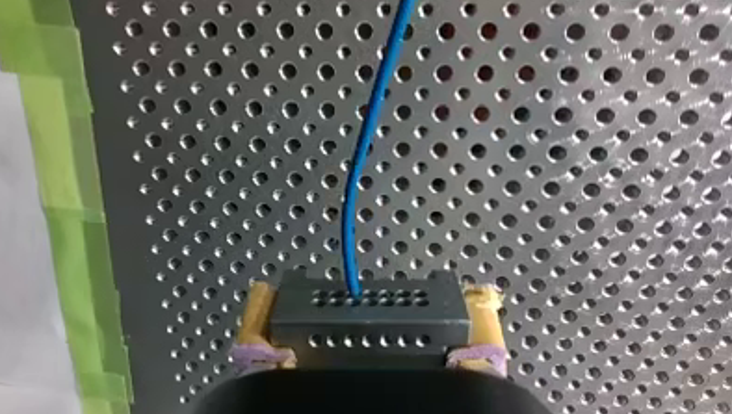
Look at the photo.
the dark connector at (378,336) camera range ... 106 mm
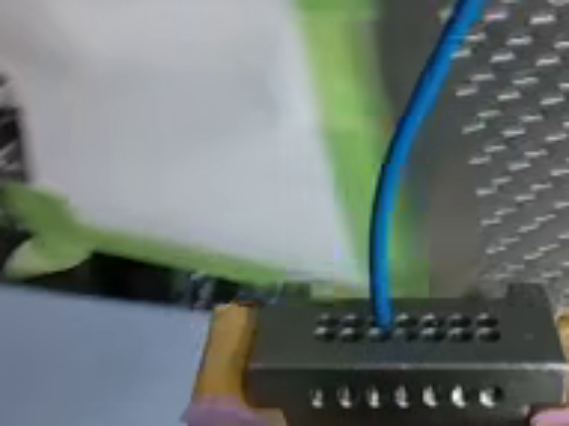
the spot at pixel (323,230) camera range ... 524 mm
